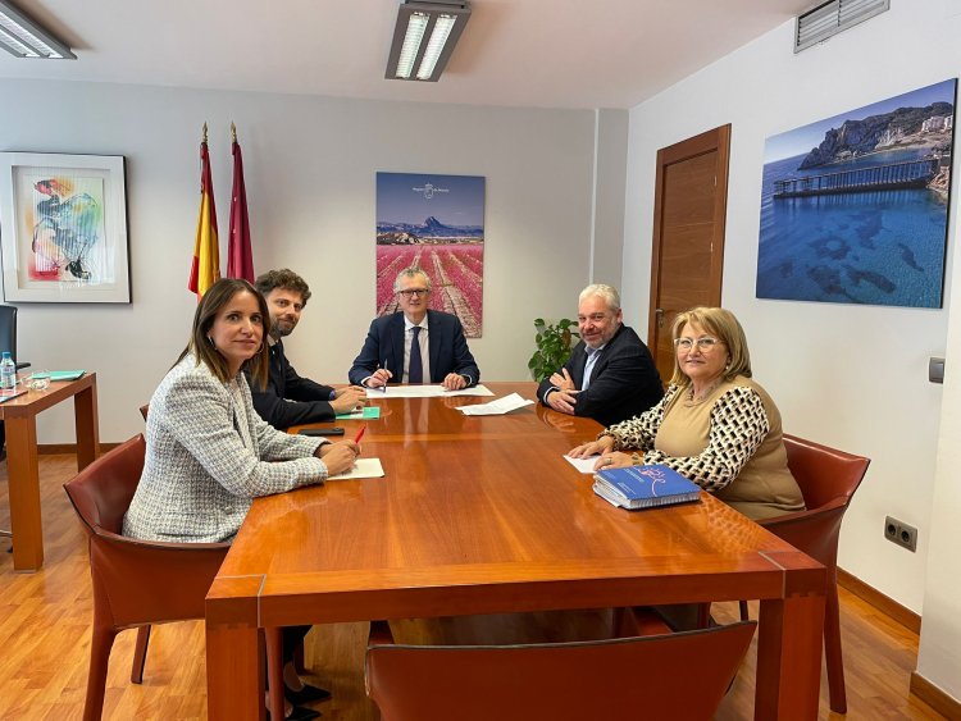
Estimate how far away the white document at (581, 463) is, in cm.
201.2
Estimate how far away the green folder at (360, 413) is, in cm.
267.4
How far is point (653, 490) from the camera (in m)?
1.67
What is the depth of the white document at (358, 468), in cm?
190.7
